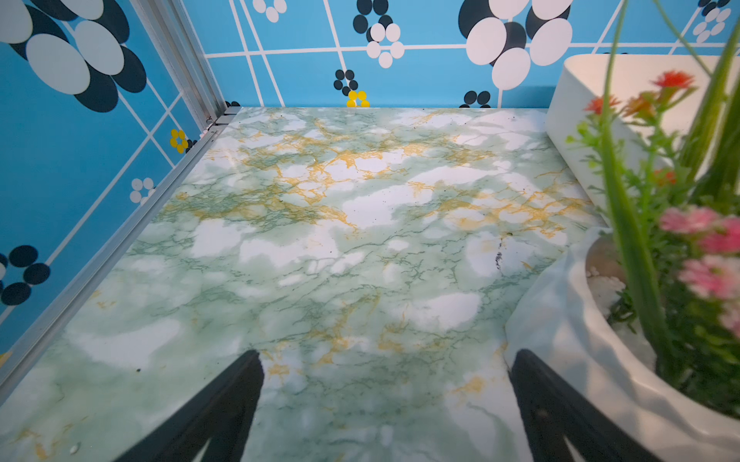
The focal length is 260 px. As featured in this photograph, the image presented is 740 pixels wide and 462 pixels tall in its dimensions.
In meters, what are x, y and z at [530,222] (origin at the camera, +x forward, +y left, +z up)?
(0.241, -0.138, -0.005)

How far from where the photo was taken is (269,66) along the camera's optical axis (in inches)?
15.45

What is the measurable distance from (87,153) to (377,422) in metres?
0.366

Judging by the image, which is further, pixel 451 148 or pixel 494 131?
pixel 494 131

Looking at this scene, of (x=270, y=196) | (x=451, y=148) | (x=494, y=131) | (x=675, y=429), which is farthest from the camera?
(x=494, y=131)

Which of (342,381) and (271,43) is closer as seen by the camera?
(342,381)

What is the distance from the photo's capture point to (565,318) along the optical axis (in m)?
0.118

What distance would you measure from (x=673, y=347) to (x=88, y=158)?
45.8 cm

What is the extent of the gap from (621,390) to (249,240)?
0.821 ft

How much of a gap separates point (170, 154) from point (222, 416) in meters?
0.405

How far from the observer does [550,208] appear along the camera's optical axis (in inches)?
9.95

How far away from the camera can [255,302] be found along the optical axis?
19.3cm

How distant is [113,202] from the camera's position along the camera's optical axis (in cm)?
29.0

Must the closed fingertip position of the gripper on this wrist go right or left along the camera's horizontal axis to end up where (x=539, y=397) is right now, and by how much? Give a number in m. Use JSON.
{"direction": "right", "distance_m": 0.048}

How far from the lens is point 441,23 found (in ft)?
1.158

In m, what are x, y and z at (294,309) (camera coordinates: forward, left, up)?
(0.189, 0.064, -0.063)

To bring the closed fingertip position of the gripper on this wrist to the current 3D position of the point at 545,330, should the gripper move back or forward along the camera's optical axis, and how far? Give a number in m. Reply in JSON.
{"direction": "forward", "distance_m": 0.032}

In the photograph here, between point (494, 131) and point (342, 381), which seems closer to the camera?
point (342, 381)

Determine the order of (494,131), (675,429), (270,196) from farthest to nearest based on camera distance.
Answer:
(494,131) → (270,196) → (675,429)

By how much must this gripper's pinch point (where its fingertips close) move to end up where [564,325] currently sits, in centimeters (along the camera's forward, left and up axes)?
(2.3, -8.3, 0.4)

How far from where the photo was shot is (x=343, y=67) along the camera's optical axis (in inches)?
15.39

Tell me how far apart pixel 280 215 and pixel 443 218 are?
0.512ft

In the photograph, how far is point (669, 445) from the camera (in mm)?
90

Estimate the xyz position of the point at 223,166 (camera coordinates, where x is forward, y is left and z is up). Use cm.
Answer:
(29.9, 18.4, 5.5)

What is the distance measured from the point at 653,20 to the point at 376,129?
1.297 feet

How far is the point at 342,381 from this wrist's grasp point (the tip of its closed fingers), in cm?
8.2

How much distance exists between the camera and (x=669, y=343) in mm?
96
